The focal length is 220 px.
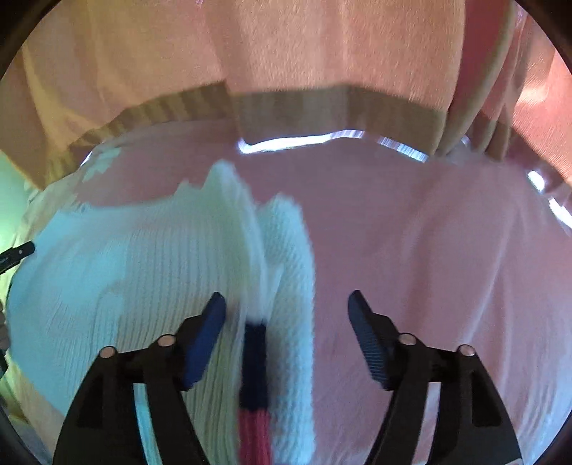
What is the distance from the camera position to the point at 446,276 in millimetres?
150

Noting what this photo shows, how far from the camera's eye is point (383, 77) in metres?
0.18

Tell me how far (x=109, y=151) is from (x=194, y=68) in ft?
0.89

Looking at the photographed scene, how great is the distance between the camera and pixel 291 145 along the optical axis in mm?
256

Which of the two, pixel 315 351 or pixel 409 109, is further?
pixel 409 109

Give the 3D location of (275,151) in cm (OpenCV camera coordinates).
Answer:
(-1.3, -10.5, 25.3)

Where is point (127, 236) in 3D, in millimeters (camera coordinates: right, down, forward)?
(-157, -1, 176)

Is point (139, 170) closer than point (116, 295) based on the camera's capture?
No

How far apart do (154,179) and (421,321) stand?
33.3cm

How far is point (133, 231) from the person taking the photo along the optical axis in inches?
7.06

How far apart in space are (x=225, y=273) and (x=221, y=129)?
24.7 centimetres

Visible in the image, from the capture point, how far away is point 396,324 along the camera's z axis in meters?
0.14

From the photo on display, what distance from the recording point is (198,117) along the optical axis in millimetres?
302

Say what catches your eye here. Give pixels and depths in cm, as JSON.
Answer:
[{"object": "tan ribbed-looking hem", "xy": [340, 107], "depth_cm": 22.2}]

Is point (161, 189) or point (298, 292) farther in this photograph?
point (161, 189)

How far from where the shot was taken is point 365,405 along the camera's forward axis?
0.11m

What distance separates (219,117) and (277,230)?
0.26 meters

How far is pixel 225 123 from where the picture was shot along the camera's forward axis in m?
0.30
